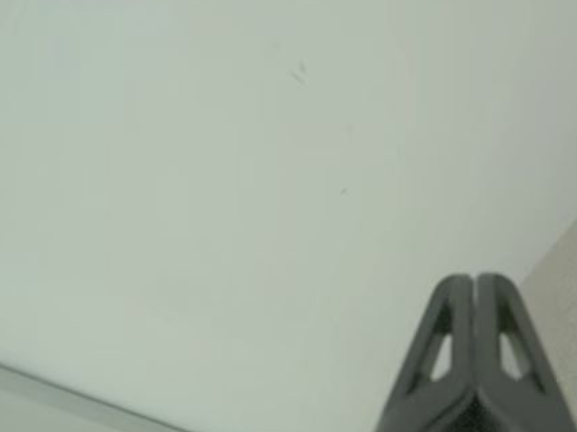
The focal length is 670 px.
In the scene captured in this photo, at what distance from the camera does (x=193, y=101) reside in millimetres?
725

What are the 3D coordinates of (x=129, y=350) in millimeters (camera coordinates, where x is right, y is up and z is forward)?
(-214, -188, 1003)

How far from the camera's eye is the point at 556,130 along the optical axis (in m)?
0.599

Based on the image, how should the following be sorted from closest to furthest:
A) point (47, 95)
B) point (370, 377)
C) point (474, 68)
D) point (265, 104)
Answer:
point (474, 68) → point (265, 104) → point (47, 95) → point (370, 377)

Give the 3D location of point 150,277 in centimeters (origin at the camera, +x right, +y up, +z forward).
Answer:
(-16.5, -7.8, 90.0)

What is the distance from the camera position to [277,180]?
747mm

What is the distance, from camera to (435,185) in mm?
682

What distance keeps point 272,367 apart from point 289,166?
33.4 centimetres

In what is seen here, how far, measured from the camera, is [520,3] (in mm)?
549

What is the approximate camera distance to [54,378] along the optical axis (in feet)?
3.602

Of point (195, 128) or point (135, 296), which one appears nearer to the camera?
point (195, 128)

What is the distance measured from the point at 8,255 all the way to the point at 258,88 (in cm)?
45.3

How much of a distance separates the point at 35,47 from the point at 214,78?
183mm

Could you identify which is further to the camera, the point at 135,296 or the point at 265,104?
the point at 135,296

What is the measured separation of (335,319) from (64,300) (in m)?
0.370

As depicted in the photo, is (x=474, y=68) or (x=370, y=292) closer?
(x=474, y=68)

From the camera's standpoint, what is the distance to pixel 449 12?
576mm

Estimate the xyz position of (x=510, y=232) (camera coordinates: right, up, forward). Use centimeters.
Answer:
(23.3, -1.6, 68.2)

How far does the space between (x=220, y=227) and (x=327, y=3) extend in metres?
0.304

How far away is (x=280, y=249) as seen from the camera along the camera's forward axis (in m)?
0.803

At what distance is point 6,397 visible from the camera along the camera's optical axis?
44.00 inches

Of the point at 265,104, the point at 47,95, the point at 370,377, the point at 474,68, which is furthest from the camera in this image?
the point at 370,377

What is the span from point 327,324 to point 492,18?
44.4 centimetres
